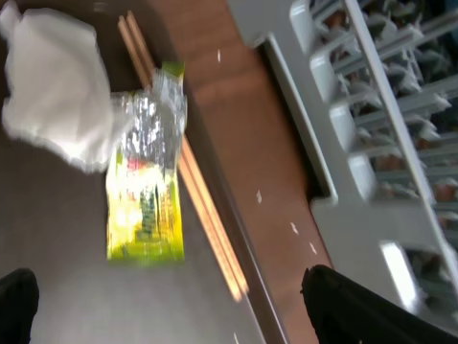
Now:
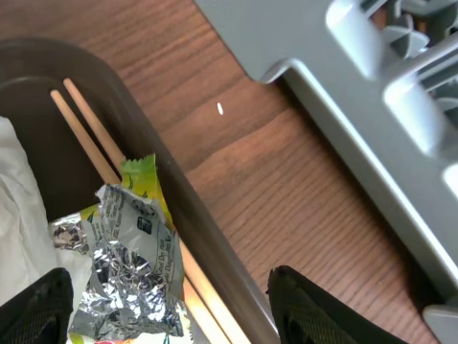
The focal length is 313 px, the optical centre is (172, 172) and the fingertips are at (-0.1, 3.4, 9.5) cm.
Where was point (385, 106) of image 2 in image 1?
[310, 70]
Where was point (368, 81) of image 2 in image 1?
[304, 55]
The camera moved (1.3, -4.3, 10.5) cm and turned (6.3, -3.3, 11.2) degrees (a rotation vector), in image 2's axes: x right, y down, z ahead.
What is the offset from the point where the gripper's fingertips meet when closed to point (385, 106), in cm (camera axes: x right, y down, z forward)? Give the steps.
In image 1: (310, 70)
Lens distortion: small
With the camera's turn undone = (310, 70) rotated by (-6.3, 3.3, -11.2) degrees = (308, 79)
Disparity in x = 308 - 385 = -77 px
Pixels from centre = 308 - 172 = 136 px
Depth = (focal length × move right - pixels from centre × move ahead) / disparity = (313 × 1.3 - 136 × 10.5) / (-77) = (406.9 - 1428) / (-77) = -1021.1 / (-77) = 13.3 cm
Right of the camera = (x - centre x) × depth / focal length = (385 - 172) × 13.3 / 313 = 9.1 cm
Down from the camera = (y - centre y) × depth / focal length = (106 - 172) × 13.3 / 313 = -2.8 cm
From the fingertips = (right, down, depth) - fingertips = (9.1, -2.8, 13.3) - (-0.1, 3.4, 9.5) = (9.2, -6.2, 3.8) cm
Is that point where the fingertips would close? no
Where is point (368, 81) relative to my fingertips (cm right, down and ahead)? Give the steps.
In image 1: (304, 55)
Lens distortion: small
With the camera's turn undone = (304, 55) rotated by (-6.3, 3.3, -11.2) degrees = (298, 66)
Disparity in x = 298 - 368 = -70 px
Pixels from centre = 298 - 172 = 126 px
Depth = (focal length × move right - pixels from centre × move ahead) / disparity = (313 × 1.3 - 126 × 10.5) / (-70) = (406.9 - 1323) / (-70) = -916.1 / (-70) = 13.1 cm
Right of the camera ≈ 8.4 cm
Down from the camera ≈ -3.8 cm
From the fingertips = (right, down, depth) - fingertips = (8.4, -3.8, 13.1) - (-0.1, 3.4, 9.5) = (8.5, -7.2, 3.6) cm
Is that point where the fingertips would close? no
